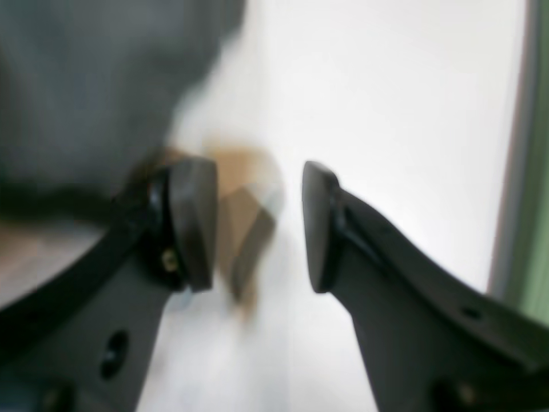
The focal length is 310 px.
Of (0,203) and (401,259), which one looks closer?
(401,259)

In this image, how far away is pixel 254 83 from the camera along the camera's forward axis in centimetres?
12.7

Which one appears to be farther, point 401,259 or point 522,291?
point 522,291

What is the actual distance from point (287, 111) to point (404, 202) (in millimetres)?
64

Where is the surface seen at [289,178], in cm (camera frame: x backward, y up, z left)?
(-13.1, 1.2, -0.6)

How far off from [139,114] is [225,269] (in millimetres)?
70

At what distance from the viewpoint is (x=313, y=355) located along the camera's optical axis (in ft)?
0.44

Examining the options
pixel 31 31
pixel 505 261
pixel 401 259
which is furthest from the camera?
pixel 505 261

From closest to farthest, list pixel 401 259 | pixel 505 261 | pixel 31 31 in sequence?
pixel 401 259
pixel 31 31
pixel 505 261

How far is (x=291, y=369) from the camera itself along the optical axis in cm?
13.3

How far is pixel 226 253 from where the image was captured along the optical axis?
12.7cm

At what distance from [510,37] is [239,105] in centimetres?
12.8

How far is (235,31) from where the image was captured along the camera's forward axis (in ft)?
0.41

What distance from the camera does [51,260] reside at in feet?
0.38

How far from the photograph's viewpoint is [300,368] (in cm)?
13.4

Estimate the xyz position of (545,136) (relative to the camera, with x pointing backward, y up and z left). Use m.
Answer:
(-0.148, 0.032, -0.123)

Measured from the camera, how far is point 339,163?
135 millimetres

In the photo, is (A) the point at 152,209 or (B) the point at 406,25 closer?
(A) the point at 152,209

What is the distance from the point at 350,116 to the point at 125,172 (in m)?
0.10

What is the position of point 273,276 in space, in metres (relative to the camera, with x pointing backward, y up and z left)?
(-0.131, -0.029, 0.001)

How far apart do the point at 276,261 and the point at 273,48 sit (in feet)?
0.29

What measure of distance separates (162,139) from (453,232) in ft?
0.43

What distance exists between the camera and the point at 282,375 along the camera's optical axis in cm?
13.3
